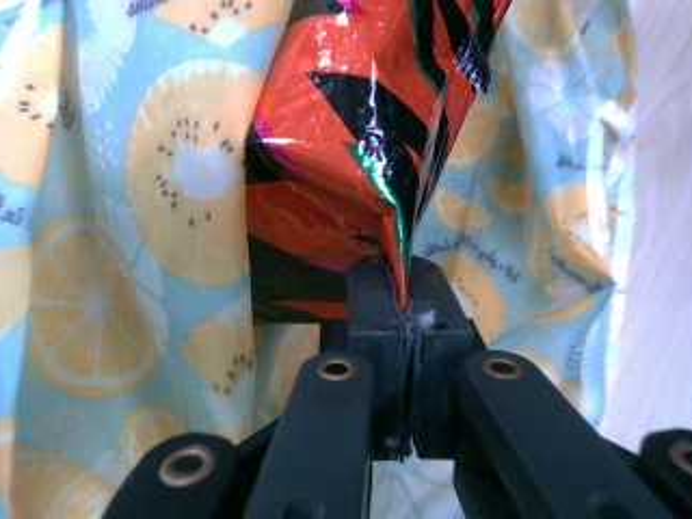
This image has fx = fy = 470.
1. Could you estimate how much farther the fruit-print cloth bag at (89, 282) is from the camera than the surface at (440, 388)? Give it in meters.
Roughly 0.074 m.
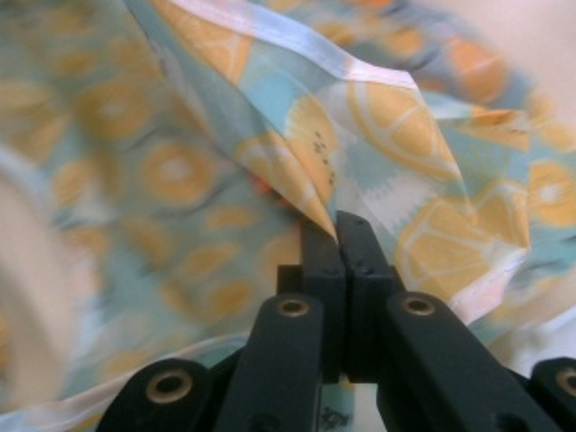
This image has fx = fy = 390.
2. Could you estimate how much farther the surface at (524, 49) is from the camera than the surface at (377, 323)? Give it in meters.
Roughly 0.271 m.
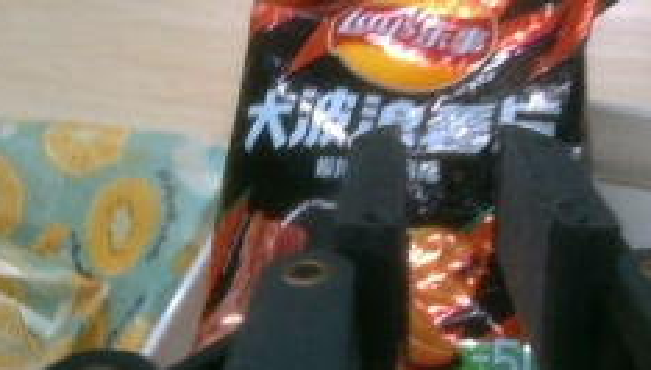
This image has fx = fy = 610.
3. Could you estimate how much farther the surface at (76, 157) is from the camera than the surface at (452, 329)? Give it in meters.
Roughly 0.155 m.
